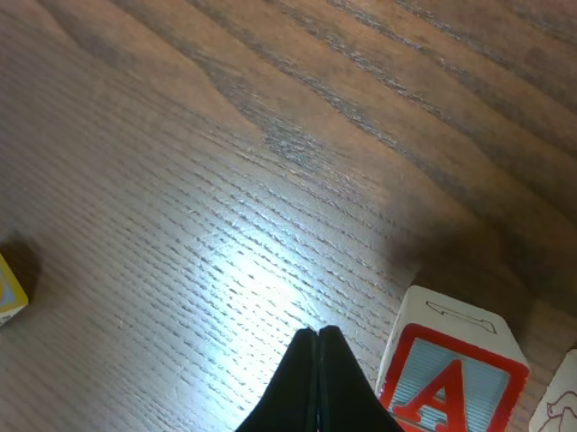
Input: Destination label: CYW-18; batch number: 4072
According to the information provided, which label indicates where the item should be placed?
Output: CYW-18
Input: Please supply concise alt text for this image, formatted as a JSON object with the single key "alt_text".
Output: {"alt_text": "Dark gripper tip above a wooden surface with a lettered block at the lower right and a yellow object at the left edge"}
Input: Let me know the depth of the spot at pixel (314, 261). Measure in millimetres.
Output: 130
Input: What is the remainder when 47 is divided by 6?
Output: The remainder when 47 is divided by 6 is 5.
Input: What depth does the camera see the cube seen at (453, 375) at in millimetres?
Output: 90
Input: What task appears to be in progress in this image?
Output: Possibly picking up or arranging blocks
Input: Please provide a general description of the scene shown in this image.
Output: The image shows a dark brown wooden surface viewed from above, with a bright patch of reflected light near the centre. A block with a red-framed face bearing a red letter A is at the lower right, beside another partly visible pale item, and part of a yellow object appears at the left edge. The dark tip of a gripper extends into view from the bottom.
